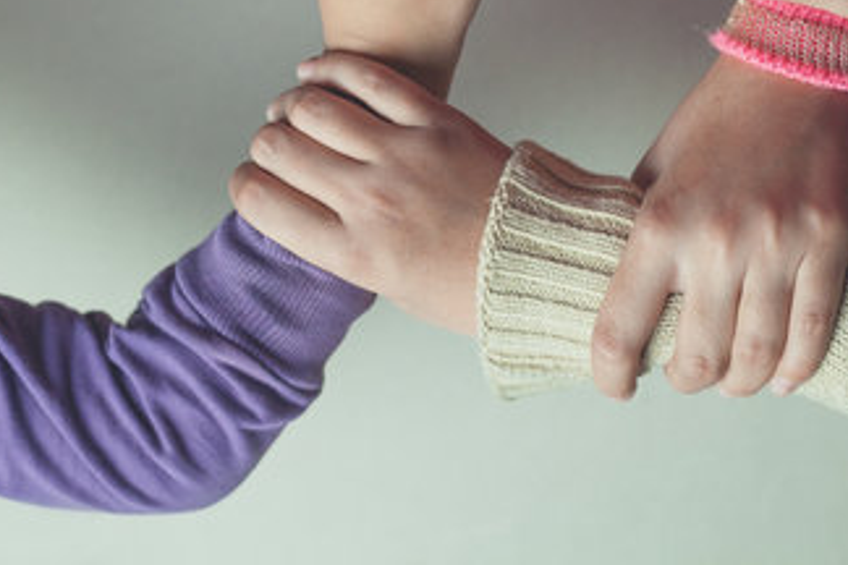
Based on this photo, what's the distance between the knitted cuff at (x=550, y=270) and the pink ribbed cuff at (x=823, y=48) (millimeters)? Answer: 129
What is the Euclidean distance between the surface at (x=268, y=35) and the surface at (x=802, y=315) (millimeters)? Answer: 283
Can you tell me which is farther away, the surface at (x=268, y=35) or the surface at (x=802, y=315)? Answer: surface at (x=268, y=35)
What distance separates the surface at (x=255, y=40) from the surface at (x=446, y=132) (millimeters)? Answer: 160
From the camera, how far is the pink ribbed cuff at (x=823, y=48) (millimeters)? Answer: 652
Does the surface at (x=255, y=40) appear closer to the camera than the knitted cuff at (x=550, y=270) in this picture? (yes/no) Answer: No.
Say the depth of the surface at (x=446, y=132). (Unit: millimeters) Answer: 653
